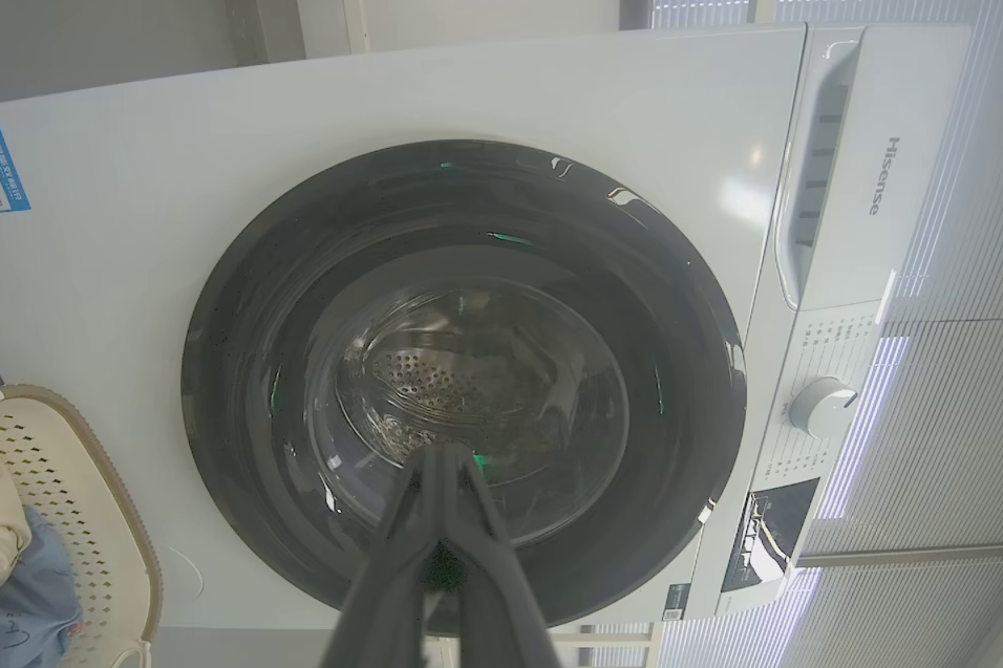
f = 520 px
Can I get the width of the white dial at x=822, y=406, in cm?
4.8 cm, roughly.
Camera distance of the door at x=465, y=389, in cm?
Approximately 49.0 cm.
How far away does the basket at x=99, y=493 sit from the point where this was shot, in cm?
Around 46.0 cm.
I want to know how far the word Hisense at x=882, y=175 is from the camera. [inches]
The depth is 13.7 in.
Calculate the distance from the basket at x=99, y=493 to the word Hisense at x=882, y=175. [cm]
Roughly 67.5 cm in a straight line.
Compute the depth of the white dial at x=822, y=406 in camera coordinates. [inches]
It's roughly 16.8 in from the lens.
